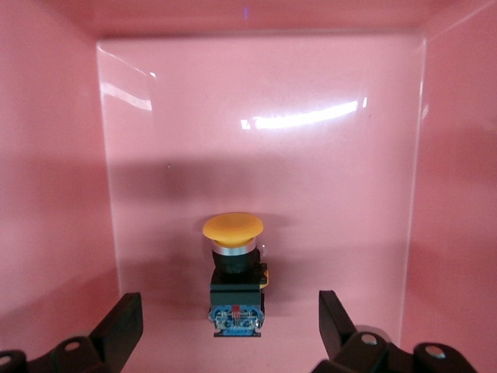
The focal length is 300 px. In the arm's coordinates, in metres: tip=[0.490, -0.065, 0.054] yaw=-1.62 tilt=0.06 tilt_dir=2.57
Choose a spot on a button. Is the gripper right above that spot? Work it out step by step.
Button: at (234, 264)
Going straight down, the gripper lands at: (234, 273)
Error right in the image ≈ 0.000 m
Error up in the image ≈ 0.006 m
Image right, in the arm's axes = (cos(yaw), sin(yaw)) = (cos(-1.62), sin(-1.62)) = (-0.049, -0.999)
Image up, in the arm's axes = (-sin(yaw), cos(yaw)) = (0.999, -0.049)
Move = error right × image right + error up × image up = 0.000 × (-0.049, -0.999) + 0.006 × (0.999, -0.049) = (0.006, 0.000) m
Goal = tip + move = (0.490, -0.065) + (0.006, 0.000) = (0.496, -0.065) m
Length of the move = √(0.006² + 0.000²) = 0.006 m
Lined up (within 0.02 m)? 0.006 < 0.02, so yes
